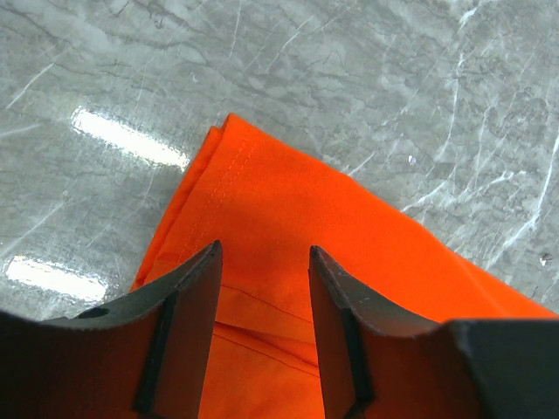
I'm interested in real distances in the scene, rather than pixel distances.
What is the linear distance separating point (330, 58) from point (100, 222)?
17.1 centimetres

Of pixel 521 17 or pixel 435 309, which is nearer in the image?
pixel 435 309

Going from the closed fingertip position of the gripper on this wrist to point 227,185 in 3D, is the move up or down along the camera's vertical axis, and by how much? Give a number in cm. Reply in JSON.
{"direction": "up", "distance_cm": 3.3}

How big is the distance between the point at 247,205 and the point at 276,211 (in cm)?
1.9

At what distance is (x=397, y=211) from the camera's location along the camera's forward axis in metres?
0.241

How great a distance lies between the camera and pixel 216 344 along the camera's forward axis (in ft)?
0.661

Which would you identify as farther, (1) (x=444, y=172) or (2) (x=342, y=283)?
(1) (x=444, y=172)

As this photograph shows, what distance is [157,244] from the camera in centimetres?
19.0

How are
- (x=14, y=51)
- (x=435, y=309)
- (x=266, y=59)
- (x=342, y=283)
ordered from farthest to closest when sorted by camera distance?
(x=435, y=309), (x=266, y=59), (x=14, y=51), (x=342, y=283)

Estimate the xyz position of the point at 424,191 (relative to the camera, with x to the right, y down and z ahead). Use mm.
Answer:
(110, -15, 256)

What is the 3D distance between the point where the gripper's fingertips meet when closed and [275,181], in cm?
6.8

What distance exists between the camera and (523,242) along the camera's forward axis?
29.8cm

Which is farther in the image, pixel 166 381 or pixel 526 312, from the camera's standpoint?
pixel 526 312

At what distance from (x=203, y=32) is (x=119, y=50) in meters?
0.047

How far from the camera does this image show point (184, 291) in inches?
3.66

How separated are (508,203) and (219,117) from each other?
251mm

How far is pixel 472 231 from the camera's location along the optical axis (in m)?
0.275

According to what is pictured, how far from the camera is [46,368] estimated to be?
0.144ft

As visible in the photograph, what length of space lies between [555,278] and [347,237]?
9.28 inches

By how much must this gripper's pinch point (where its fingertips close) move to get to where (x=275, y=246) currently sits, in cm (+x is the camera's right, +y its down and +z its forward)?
(0.4, 0.4, 6.3)

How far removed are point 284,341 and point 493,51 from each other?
10.76 inches

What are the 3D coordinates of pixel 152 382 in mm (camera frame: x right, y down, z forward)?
(-26, 36, 70)

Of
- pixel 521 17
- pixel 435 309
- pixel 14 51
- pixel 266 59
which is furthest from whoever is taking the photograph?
pixel 521 17

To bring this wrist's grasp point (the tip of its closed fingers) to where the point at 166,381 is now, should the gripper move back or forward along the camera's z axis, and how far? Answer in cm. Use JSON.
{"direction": "back", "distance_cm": 7.1}

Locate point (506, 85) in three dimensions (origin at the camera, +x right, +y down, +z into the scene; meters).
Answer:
(0.186, -0.103, 0.276)

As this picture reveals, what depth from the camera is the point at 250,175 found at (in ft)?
0.661

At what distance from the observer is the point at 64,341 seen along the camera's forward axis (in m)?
0.044
